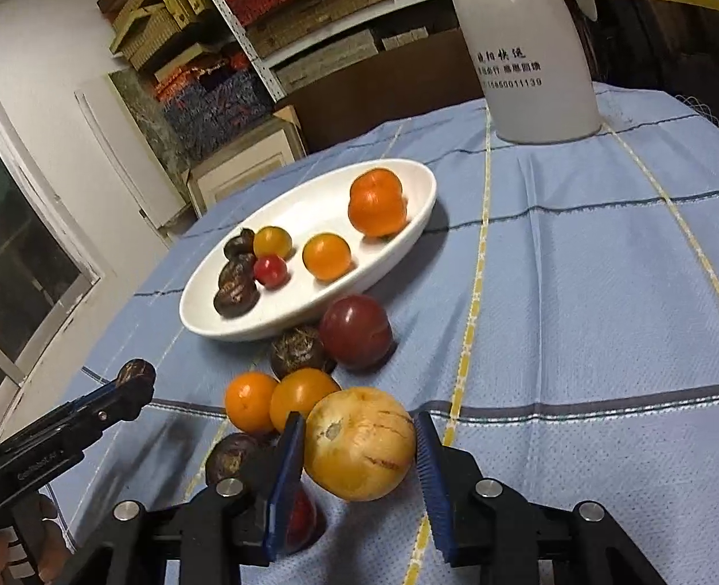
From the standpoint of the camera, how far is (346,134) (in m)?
1.18

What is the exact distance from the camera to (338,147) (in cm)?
64.4

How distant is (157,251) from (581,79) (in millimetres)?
1587

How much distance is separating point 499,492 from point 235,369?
0.749ft

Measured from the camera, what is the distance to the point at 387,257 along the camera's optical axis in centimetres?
21.5

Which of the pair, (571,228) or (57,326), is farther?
(57,326)

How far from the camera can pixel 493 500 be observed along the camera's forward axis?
6.6 centimetres

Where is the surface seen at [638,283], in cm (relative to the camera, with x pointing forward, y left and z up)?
(15.2, -15.5, 1.0)

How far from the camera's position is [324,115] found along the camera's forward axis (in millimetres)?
1159

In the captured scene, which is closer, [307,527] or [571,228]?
[307,527]

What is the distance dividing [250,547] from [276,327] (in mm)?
166

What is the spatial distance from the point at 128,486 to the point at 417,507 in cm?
23.5

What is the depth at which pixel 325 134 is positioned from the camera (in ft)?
3.94

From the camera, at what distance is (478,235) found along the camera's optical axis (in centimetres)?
24.9

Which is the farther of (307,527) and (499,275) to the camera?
(499,275)

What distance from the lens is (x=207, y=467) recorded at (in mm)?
162

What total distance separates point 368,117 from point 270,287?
3.355ft

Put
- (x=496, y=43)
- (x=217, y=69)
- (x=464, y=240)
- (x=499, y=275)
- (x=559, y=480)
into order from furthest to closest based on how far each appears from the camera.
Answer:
1. (x=217, y=69)
2. (x=496, y=43)
3. (x=464, y=240)
4. (x=499, y=275)
5. (x=559, y=480)

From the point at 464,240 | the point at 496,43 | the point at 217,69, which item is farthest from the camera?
the point at 217,69

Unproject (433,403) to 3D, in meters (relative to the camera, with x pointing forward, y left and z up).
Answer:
(0.160, -0.035, -0.053)

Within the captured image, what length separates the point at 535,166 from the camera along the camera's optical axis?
0.974 feet

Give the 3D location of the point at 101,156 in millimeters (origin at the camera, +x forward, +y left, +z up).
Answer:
(1133, 1093, 619)

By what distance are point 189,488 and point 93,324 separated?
133.3cm
